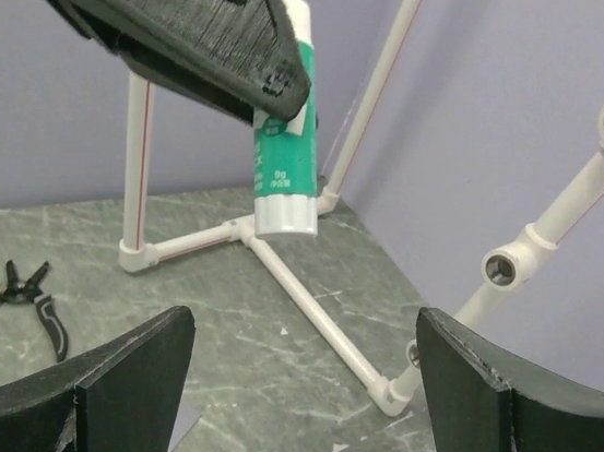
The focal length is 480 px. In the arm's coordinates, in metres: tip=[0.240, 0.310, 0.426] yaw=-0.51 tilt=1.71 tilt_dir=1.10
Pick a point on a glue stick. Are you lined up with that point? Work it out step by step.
Glue stick: at (285, 164)
Spot straight below the gripper: below the picture
Offset right in the picture ≈ -0.017 m
Offset up in the picture ≈ 0.024 m
Picture right, in the arm's axes = (cos(yaw), sin(yaw)) = (cos(-0.51), sin(-0.51)) = (0.873, -0.488)
Picture up, in the arm's axes = (-sin(yaw), cos(yaw)) = (0.488, 0.873)
Move = offset right × picture right + offset up × picture up = -0.017 × (0.873, -0.488) + 0.024 × (0.488, 0.873) = (-0.003, 0.029) m
New position = tip + move = (0.240, 0.310) + (-0.003, 0.029) = (0.237, 0.339) m
Distance to move = √((-0.003)² + 0.029²) = 0.029 m
Lined up (within 0.02 m)? 0.029 ≥ 0.02, so no
